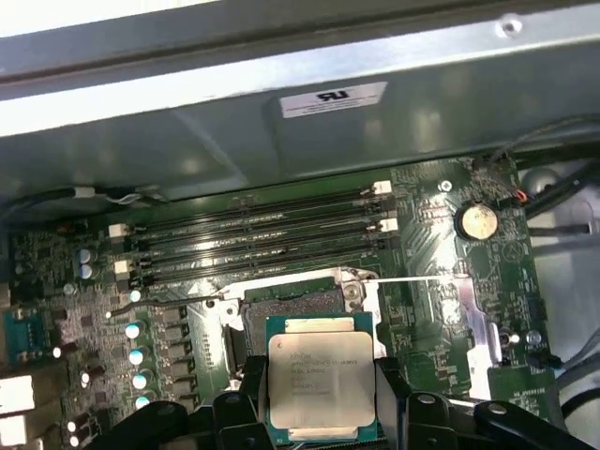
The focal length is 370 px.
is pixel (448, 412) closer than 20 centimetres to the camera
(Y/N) Y
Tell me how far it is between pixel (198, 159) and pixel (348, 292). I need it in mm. Estimated: 110 millimetres.
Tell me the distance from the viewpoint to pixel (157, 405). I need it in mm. The camera is 108 millimetres from pixel (157, 405).
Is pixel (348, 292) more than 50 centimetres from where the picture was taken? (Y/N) N
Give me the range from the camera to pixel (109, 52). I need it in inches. Maybe 2.8 inches.
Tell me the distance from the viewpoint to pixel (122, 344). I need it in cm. Estimated at 21.8 centimetres.
